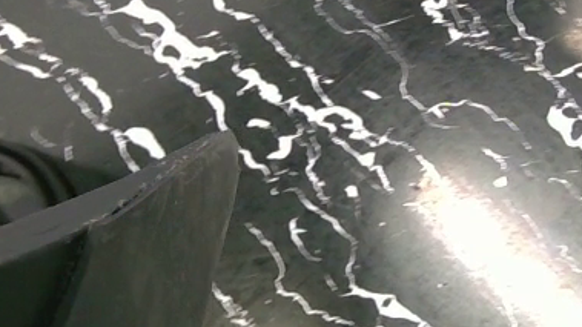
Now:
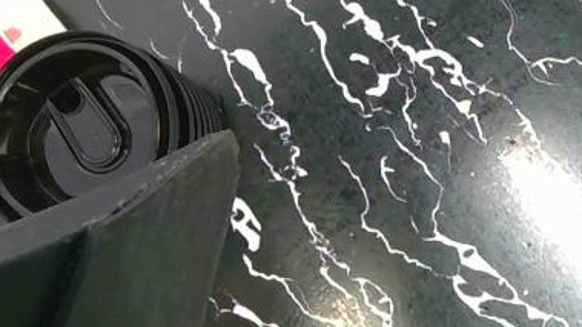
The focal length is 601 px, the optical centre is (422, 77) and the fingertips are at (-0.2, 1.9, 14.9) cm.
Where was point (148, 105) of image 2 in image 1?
[36, 199]
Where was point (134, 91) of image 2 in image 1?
[18, 188]
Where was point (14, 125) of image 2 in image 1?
out of view
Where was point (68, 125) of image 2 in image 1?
out of view
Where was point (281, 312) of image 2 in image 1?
out of view
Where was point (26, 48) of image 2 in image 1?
out of view
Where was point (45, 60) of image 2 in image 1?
out of view
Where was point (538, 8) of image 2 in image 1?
[427, 56]
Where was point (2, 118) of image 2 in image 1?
out of view
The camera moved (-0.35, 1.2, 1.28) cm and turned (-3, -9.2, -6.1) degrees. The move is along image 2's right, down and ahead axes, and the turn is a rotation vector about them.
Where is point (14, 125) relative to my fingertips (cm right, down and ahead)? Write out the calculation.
Match in image 1: out of view, so can't triangulate
Depth by eye ≈ 26.5 cm
Right of the camera ≈ -18.3 cm
Down from the camera ≈ 2.1 cm
Offset = (right, down, depth) - fingertips = (-18.3, 2.1, 26.5) - (-0.2, 1.9, 14.9) = (-18.1, 0.2, 11.6) cm
Would the fingertips close on that exact spot? no
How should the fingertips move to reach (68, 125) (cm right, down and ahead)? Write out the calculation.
Match in image 1: out of view, so can't triangulate
Depth by eye ≈ 27.2 cm
Right of the camera ≈ -16.2 cm
Down from the camera ≈ 2.2 cm
Offset = (right, down, depth) - fingertips = (-16.2, 2.2, 27.2) - (-0.2, 1.9, 14.9) = (-16.0, 0.3, 12.3) cm
Would the fingertips close on that exact spot? no
